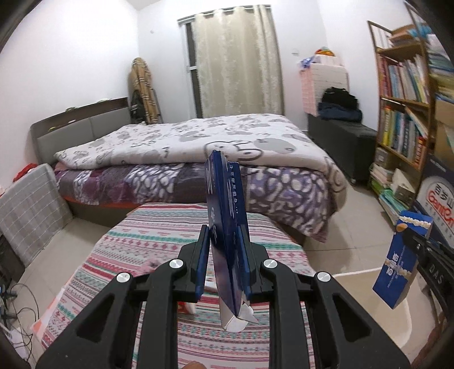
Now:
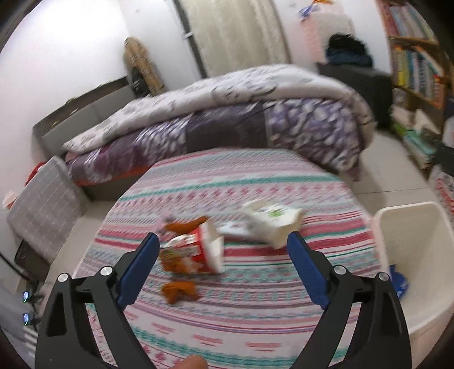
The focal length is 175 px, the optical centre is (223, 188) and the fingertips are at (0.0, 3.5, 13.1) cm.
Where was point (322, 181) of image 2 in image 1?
[285, 249]
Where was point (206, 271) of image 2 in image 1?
[183, 311]
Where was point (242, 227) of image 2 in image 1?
[214, 281]
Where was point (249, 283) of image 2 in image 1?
[215, 323]
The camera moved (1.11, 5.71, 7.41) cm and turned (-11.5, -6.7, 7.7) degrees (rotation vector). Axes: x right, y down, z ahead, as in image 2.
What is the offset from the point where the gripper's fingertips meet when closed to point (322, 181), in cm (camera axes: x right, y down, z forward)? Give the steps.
Match in image 1: (285, 249)
Lens distortion: too large to triangulate
Depth ≈ 30.6 cm
Right of the camera ≈ 19.5 cm
Down from the camera ≈ -1.3 cm
Offset = (right, down, depth) - fingertips = (19.5, -1.3, 30.6) - (0.0, 3.5, 13.1) = (19.5, -4.8, 17.5) cm
Is that point where the fingertips would close? no
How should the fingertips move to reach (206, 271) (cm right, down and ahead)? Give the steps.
Match in image 1: (183, 311)
Lens distortion: too large to triangulate
Depth ≈ 22.2 cm
Right of the camera ≈ -2.4 cm
Down from the camera ≈ 11.4 cm
Offset = (right, down, depth) - fingertips = (-2.4, 11.4, 22.2) - (0.0, 3.5, 13.1) = (-2.4, 7.9, 9.1) cm
Is that point where the fingertips would close? no
